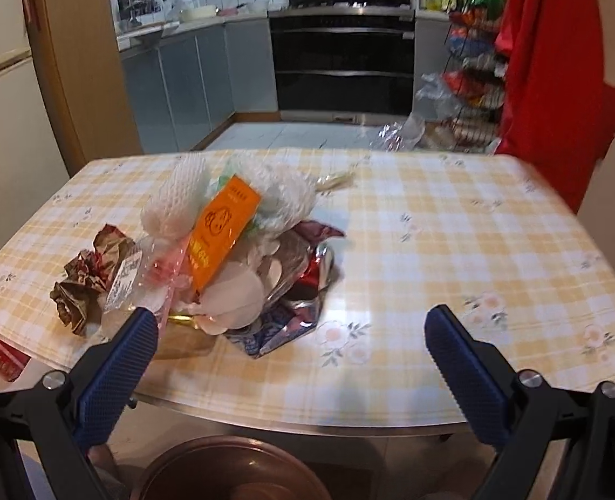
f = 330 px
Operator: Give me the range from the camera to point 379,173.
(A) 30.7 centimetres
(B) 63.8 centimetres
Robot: (B)
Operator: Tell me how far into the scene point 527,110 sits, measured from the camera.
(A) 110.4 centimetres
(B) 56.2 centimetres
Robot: (B)
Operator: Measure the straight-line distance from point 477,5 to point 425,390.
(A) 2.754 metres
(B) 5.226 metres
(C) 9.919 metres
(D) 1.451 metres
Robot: (D)
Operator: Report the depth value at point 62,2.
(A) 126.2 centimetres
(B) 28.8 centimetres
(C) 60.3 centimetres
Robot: (C)
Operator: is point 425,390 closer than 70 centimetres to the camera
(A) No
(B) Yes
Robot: (B)
